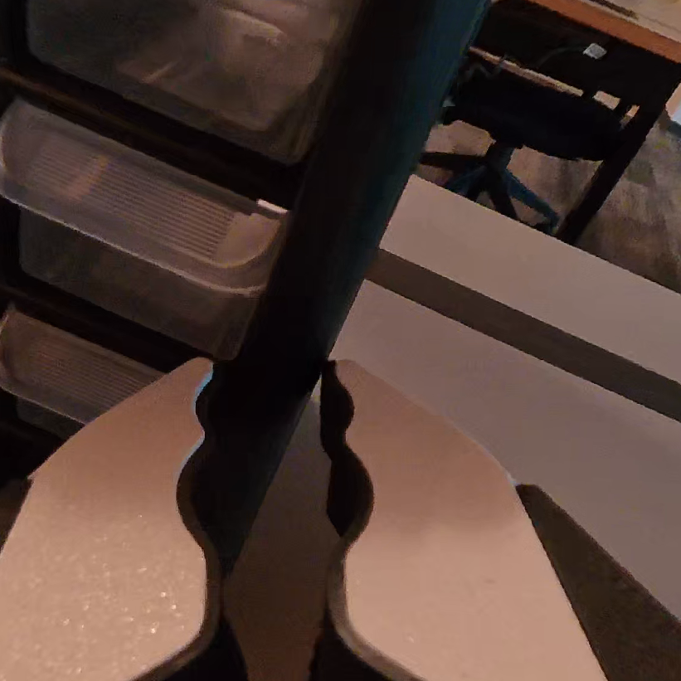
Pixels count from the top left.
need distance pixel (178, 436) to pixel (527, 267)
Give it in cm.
46.2 cm or so.
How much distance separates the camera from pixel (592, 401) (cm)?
Maybe 41.1 cm.
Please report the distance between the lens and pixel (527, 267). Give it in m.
I'd say 0.529 m.
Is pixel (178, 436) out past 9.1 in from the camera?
no
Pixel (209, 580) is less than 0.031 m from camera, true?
no
